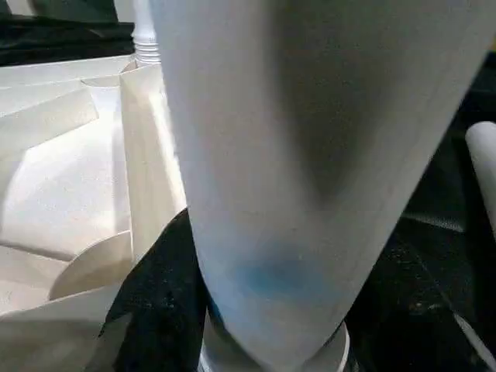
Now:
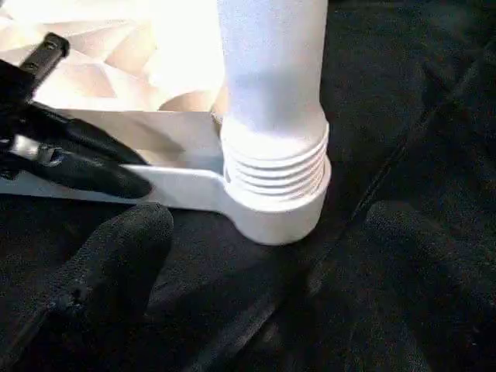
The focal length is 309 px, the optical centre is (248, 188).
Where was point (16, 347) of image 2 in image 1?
on the gripper
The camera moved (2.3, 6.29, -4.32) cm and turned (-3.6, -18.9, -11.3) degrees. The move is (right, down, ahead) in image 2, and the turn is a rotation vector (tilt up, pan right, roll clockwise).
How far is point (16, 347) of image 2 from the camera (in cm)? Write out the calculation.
In image 1: it moves with the camera, so can't triangulate
Estimated depth ≈ 5.0 cm
